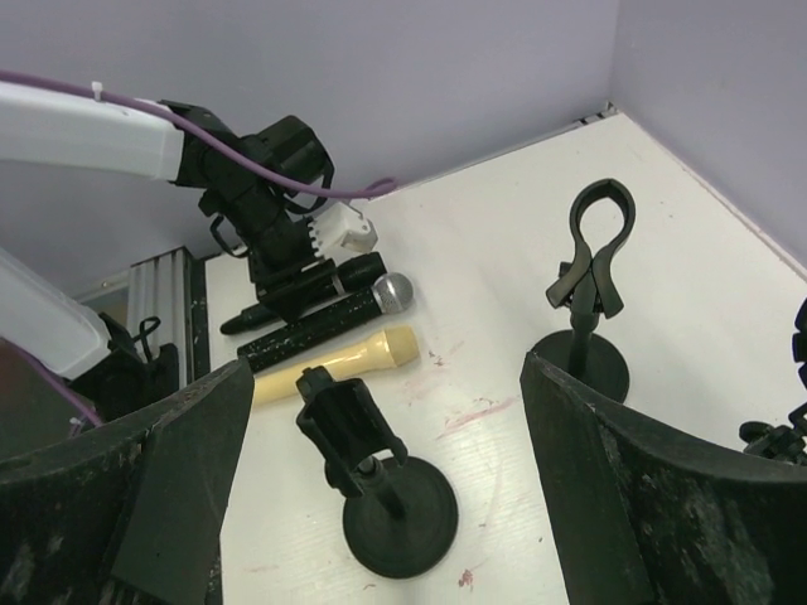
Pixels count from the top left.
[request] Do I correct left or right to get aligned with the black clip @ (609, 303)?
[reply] right
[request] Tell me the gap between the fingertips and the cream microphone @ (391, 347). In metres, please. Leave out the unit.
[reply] 0.414
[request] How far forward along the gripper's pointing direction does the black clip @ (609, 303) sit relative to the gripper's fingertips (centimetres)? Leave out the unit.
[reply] 14.0
